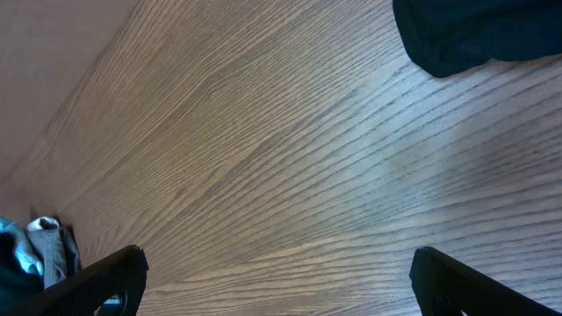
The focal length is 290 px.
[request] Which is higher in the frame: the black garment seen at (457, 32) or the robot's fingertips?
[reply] the black garment seen at (457, 32)
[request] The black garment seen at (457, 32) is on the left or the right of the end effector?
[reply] right
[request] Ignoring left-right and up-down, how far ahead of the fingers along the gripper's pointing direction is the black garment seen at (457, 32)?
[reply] 13.7 cm
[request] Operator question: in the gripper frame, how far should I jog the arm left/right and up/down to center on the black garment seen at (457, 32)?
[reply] right 12.0 cm; up 6.9 cm
